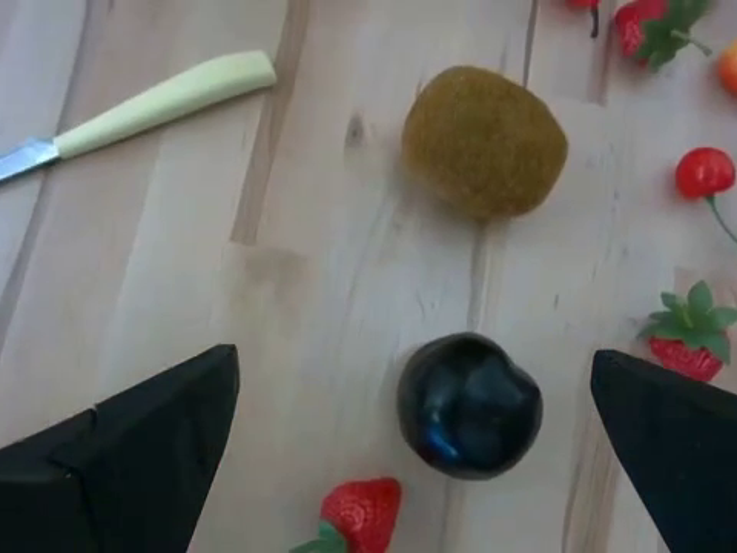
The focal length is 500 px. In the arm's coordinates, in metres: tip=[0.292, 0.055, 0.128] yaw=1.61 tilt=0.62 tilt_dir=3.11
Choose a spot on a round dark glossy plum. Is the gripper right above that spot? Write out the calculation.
Round dark glossy plum: at (469, 406)
Going straight down, the gripper lands at: (382, 394)
Gap right in the picture ≈ 0.029 m
Gap up in the picture ≈ -0.006 m
Picture right, in the arm's axes = (cos(yaw), sin(yaw)) = (cos(1.61), sin(1.61)) = (-0.039, 0.999)
Picture up, in the arm's axes = (-sin(yaw), cos(yaw)) = (-0.999, -0.039)
Move = gap right × picture right + gap up × picture up = 0.029 × (-0.039, 0.999) + (-0.006) × (-0.999, -0.039) = (0.005, 0.029) m
New position = tip + move = (0.292, 0.055) + (0.005, 0.029) = (0.297, 0.084) m
Length of the move = √(0.005² + 0.029²) = 0.029 m
Lined up (within 0.02 m)? 0.029 ≥ 0.02, so no
